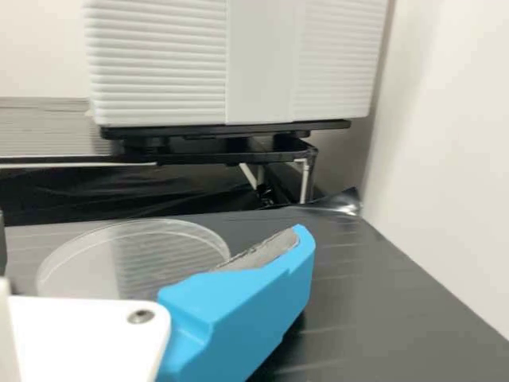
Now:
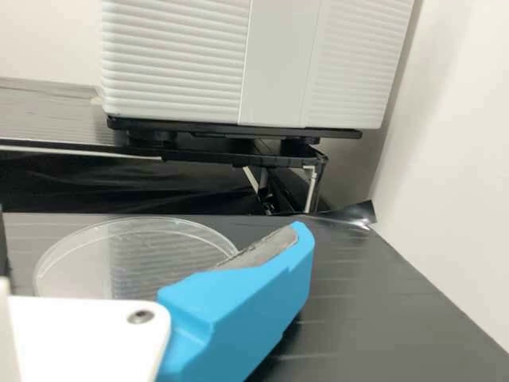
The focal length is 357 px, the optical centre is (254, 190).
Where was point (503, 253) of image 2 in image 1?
[492, 228]
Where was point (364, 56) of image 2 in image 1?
[345, 48]
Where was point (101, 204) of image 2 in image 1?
[103, 213]
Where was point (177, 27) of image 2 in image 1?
[159, 36]
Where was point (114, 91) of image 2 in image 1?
[103, 103]
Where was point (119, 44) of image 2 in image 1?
[104, 58]
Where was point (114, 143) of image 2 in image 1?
[110, 153]
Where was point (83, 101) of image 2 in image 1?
[79, 114]
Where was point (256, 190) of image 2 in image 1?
[254, 186]
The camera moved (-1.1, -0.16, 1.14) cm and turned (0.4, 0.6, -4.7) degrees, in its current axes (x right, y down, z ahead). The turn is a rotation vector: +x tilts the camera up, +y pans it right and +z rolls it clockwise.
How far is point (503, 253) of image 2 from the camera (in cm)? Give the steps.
Same point in image 1: (492, 228)
Lens distortion: small
Corrected for the turn = (492, 228) rotated by (-0.4, -0.6, 4.7) degrees = (483, 249)
Parallax in x = 483 − 503 = -20 px
Pixels from centre = 483 − 254 = 229 px
Depth = (focal length × move right − pixels from centre × move ahead) ÷ parallax = (357 × (-1.1) − 229 × 1.14) ÷ (-20) = (-392.7 − 261.06) ÷ (-20) = -653.76 ÷ (-20) = 32.7 cm
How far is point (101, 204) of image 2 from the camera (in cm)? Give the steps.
Same point in image 1: (103, 213)
Lens distortion: small
Corrected for the turn = (103, 213) rotated by (-0.4, -0.6, 4.7) degrees = (97, 203)
Parallax in x = 97 − 101 = -4 px, too small to triangulate
Estimated depth ≈ 65.3 cm
